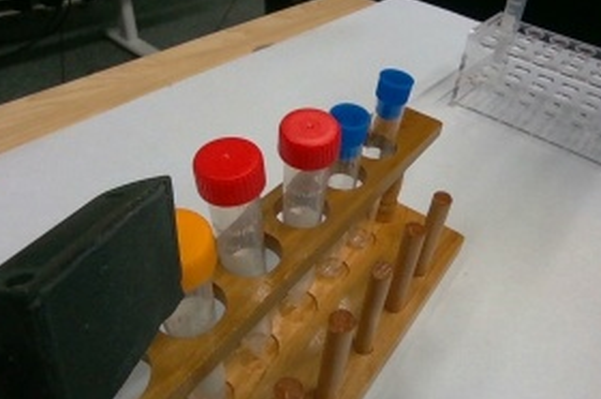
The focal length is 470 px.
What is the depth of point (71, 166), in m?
0.32
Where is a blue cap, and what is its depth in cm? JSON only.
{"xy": [353, 119], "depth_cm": 18.3}
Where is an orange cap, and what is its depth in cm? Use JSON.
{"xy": [196, 232], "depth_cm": 12.9}
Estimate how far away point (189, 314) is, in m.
0.14
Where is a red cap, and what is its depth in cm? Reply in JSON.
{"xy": [230, 174], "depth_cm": 13.2}
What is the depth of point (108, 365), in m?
0.07
